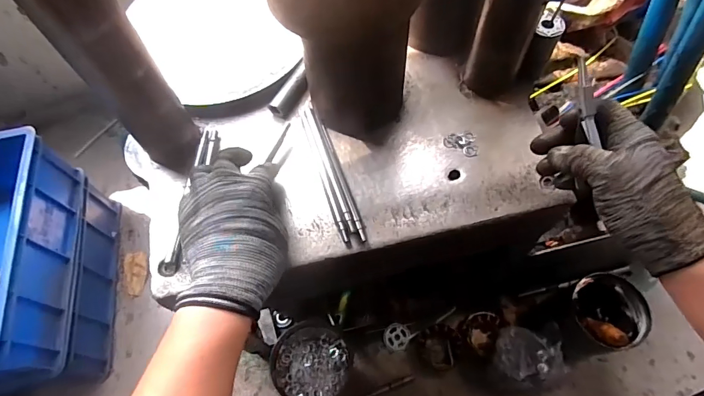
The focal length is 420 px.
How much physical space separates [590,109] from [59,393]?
0.949 meters

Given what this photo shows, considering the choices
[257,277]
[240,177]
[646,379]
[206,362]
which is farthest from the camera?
[646,379]

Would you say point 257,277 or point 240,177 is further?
point 240,177

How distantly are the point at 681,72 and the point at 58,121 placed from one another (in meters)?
1.306

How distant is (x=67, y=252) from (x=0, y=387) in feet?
0.810

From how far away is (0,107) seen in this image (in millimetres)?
1043

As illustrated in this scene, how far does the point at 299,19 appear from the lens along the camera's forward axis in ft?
1.177

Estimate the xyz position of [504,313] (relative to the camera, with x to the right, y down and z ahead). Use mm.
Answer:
(283, 214, 785)

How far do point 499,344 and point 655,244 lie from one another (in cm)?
44.7

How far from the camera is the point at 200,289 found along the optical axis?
0.340 metres

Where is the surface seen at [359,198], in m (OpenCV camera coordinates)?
(0.008, 0.000, 0.468)

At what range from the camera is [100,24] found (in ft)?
1.143

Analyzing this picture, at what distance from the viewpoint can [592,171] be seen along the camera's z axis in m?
0.338

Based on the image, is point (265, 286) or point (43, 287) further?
point (43, 287)

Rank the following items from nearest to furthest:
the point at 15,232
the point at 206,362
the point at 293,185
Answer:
the point at 206,362 → the point at 293,185 → the point at 15,232

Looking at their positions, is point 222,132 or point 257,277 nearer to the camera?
point 257,277

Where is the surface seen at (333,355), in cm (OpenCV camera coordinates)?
(-2.9, 25.3, 67.9)

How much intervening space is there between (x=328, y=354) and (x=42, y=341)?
0.444 m

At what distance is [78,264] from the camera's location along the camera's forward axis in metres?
0.772

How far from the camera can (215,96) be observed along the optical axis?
0.511 m

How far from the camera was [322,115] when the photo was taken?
50.1 cm

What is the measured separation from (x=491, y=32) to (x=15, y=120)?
3.915 ft

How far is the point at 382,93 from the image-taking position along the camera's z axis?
482mm
